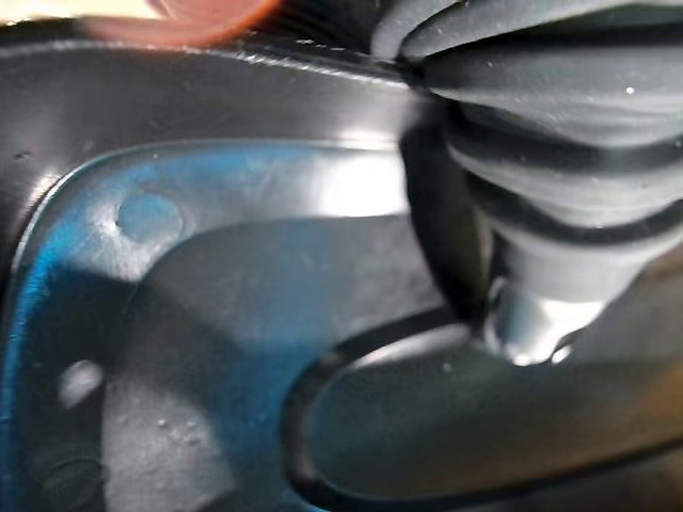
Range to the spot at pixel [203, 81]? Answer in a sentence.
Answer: The depth is 0.061m.
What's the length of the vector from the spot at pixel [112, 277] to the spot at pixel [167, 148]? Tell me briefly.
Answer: Looks like 0.034m.
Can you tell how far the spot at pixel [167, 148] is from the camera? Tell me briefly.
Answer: Roughly 0.074m from the viewpoint.
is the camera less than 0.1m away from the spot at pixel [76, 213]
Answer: Yes
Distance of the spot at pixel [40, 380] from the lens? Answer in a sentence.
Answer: It's 0.073m away.
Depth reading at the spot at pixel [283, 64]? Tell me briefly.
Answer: Approximately 0.060m.
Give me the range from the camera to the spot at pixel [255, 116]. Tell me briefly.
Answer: Around 0.071m.
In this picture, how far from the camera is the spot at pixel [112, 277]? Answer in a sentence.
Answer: I'd estimate 0.078m.
